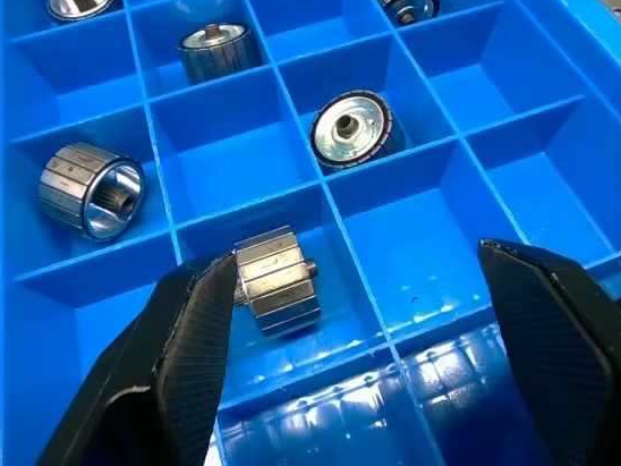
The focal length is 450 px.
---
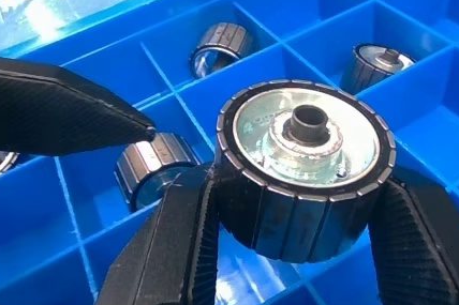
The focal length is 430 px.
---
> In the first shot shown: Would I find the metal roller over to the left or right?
Left
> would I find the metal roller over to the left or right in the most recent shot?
Right
